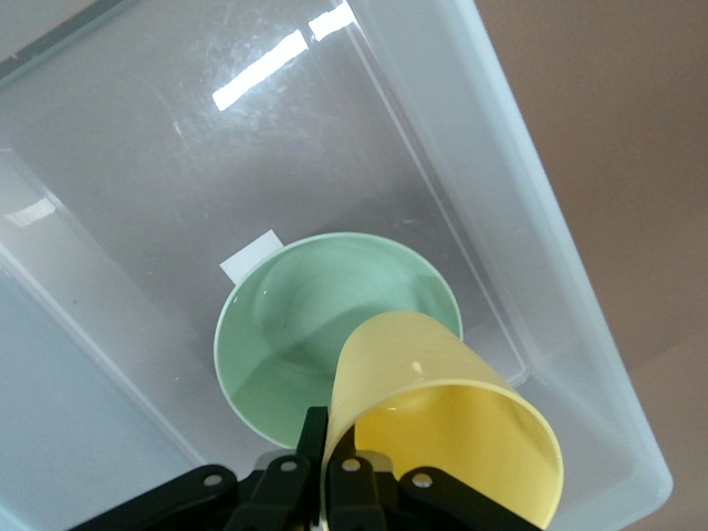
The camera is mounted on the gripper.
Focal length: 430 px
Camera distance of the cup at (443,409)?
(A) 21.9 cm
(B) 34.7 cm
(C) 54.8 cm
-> (A)
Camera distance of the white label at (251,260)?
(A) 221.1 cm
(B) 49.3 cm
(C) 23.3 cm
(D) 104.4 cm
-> (C)
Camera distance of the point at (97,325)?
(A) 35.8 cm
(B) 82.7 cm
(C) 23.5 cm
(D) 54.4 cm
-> (C)
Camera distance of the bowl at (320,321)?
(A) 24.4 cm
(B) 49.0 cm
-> (A)
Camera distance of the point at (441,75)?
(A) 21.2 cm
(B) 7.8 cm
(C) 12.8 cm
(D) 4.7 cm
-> (A)
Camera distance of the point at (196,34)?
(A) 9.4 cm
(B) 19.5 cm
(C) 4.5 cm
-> (B)
